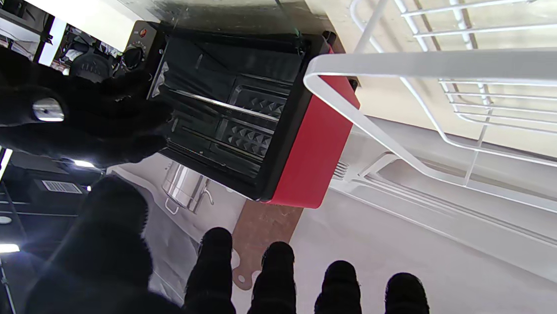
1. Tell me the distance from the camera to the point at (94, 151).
217 millimeters.
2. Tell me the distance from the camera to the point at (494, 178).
431 millimeters.
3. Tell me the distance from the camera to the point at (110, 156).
220 millimeters.
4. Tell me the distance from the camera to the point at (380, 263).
492 millimeters.
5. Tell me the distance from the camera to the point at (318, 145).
315 millimeters.
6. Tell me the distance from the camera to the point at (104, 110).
230 millimeters.
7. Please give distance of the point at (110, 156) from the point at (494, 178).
530 millimeters.
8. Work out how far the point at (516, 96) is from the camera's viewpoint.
264 millimeters.
